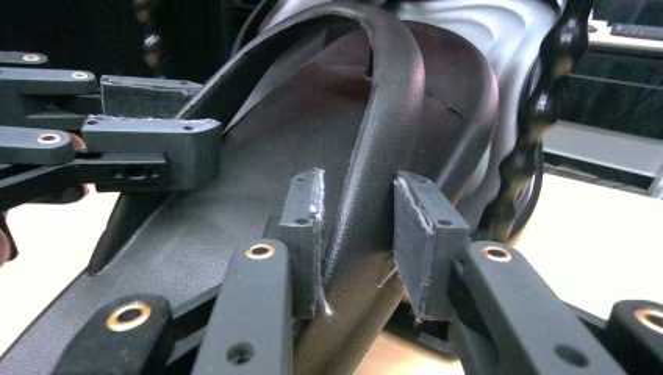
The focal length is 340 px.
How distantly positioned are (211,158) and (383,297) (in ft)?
0.218

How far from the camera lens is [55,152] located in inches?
3.41

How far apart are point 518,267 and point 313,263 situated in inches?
1.59

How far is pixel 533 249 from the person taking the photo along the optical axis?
0.343 meters

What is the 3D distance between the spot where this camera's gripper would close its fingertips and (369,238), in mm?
22

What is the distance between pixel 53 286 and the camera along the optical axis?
278 millimetres

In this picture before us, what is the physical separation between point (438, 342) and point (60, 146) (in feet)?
0.781

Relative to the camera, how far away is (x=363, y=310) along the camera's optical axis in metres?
0.093

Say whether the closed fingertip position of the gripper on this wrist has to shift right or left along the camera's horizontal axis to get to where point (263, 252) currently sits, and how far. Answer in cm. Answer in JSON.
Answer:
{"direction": "left", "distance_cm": 2.2}

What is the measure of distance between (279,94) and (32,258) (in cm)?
29.6

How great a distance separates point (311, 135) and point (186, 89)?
0.192ft

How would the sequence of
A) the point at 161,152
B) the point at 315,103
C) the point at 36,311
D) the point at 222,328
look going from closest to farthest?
the point at 222,328 < the point at 161,152 < the point at 315,103 < the point at 36,311

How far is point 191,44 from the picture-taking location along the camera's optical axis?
1409 millimetres

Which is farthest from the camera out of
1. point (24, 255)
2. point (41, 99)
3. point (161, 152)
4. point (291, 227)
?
point (24, 255)

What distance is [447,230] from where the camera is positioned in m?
0.070

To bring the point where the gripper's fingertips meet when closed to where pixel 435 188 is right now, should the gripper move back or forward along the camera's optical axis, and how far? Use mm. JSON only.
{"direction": "back", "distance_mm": 24}

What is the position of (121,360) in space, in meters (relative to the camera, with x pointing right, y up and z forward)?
(-0.029, -0.024, 0.046)

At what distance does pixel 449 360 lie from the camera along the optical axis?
0.770 feet

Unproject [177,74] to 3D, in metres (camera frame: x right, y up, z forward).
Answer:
(-0.661, 0.487, 1.458)

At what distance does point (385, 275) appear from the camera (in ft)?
0.317

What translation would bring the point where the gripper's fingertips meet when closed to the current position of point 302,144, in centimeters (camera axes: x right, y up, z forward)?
(-2.2, 2.6, 4.5)

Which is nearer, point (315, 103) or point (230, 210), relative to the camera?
point (230, 210)

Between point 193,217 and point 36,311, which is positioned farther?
point 36,311

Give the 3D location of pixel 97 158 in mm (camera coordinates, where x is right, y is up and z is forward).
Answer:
(-67, 8, 97)

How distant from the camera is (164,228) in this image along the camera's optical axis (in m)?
0.135

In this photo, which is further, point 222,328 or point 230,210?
point 230,210

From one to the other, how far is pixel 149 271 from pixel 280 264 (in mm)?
83
